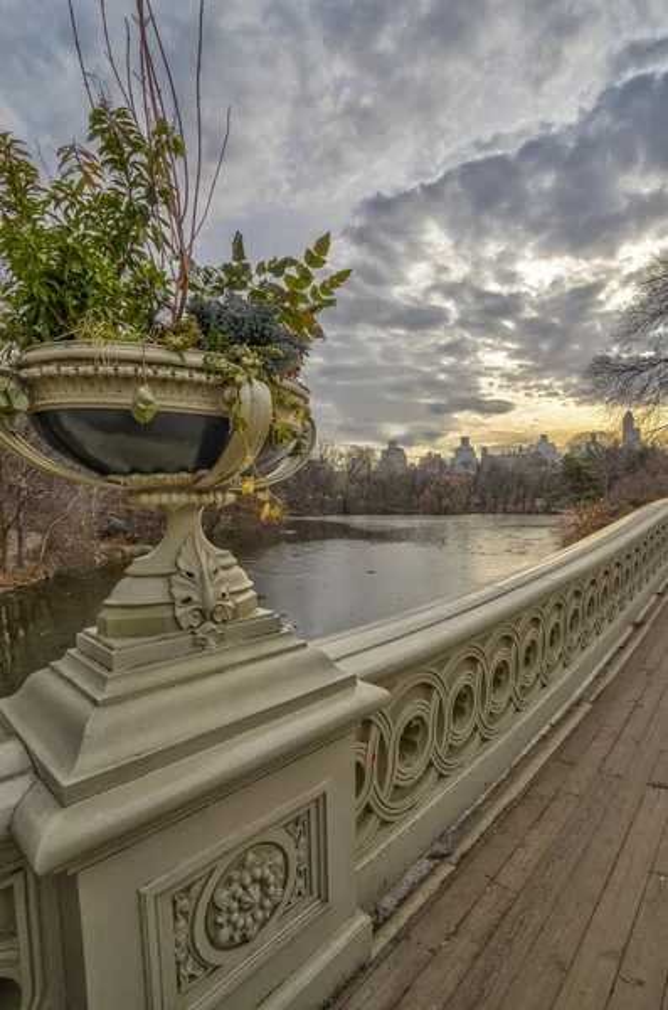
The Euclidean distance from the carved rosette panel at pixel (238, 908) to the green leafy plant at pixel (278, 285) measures 1.79 m.
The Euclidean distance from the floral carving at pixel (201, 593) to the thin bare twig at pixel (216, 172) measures 1.30 m.
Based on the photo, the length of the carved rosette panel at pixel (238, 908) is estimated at 0.67 m.
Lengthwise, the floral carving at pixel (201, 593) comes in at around 0.33 m.
